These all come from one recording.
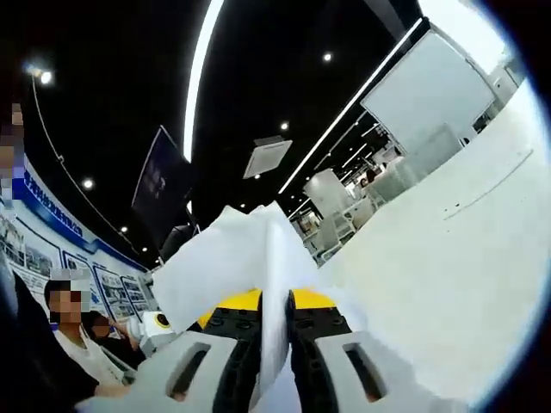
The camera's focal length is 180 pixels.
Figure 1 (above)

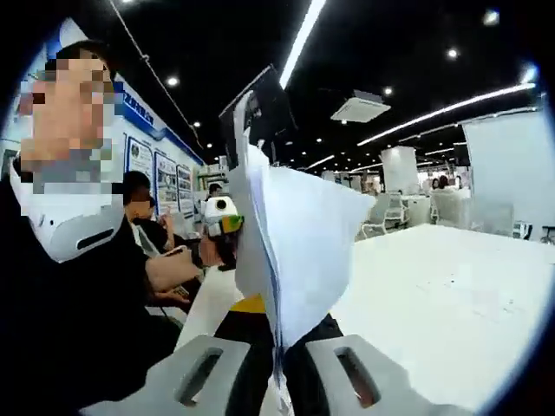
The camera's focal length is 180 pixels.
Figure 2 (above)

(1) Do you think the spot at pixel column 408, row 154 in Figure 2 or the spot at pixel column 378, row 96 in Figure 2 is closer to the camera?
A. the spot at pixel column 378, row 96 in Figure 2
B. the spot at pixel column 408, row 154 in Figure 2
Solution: A
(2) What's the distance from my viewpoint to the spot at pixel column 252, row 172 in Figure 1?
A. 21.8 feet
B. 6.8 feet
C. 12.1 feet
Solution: C
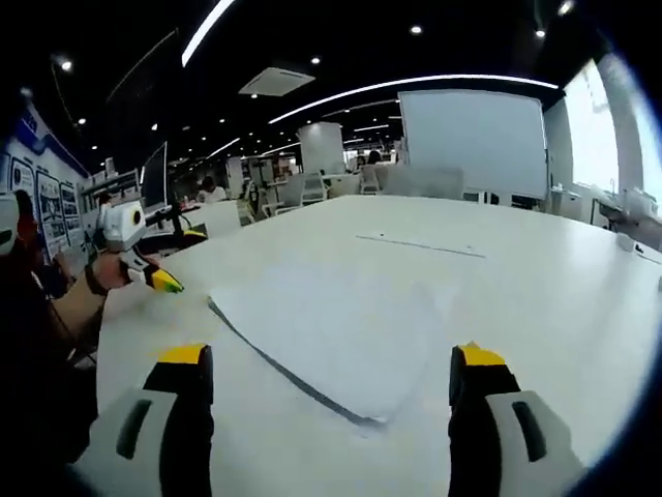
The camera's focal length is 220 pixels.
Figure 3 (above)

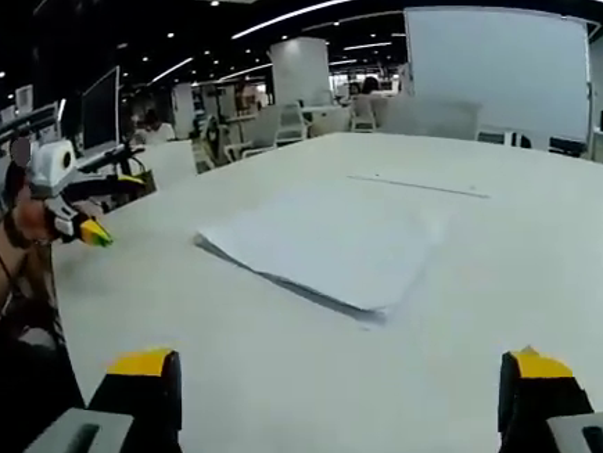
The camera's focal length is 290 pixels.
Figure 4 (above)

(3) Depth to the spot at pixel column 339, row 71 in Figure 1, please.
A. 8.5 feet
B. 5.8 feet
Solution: A
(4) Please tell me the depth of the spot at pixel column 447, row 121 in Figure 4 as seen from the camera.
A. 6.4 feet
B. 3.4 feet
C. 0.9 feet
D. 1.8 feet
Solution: B
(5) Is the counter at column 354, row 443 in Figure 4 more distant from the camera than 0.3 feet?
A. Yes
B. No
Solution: A
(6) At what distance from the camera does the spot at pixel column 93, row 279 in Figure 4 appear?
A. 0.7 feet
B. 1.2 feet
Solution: B
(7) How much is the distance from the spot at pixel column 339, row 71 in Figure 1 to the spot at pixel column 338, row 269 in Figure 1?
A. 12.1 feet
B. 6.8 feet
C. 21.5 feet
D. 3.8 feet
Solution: A
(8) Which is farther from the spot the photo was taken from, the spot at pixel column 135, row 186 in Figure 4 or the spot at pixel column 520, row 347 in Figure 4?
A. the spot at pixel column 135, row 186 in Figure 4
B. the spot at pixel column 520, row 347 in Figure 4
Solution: A
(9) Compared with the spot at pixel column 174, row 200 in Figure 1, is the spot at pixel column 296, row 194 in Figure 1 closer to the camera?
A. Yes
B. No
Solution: B
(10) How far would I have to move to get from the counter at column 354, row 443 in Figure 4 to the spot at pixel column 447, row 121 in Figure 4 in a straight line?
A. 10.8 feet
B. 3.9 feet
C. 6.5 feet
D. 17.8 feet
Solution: B
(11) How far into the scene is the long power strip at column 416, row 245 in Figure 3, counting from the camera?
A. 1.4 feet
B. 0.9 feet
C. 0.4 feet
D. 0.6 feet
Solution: A
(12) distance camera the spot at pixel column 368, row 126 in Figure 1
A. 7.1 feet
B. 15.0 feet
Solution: B
